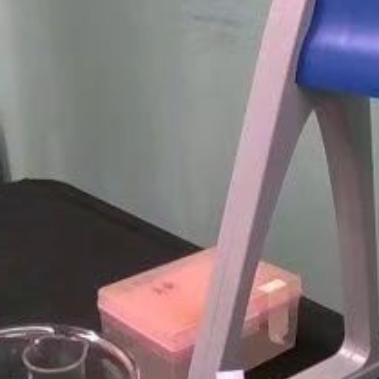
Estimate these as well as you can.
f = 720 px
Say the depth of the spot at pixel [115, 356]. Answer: Estimated at 28.0 centimeters.
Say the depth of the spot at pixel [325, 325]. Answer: About 52.6 centimeters.
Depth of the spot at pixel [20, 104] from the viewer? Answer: About 160.9 centimeters from the camera.
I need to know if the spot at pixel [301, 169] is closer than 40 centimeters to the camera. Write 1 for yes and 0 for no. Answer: 0
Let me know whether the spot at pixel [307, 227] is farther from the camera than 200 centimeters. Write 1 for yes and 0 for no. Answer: 0
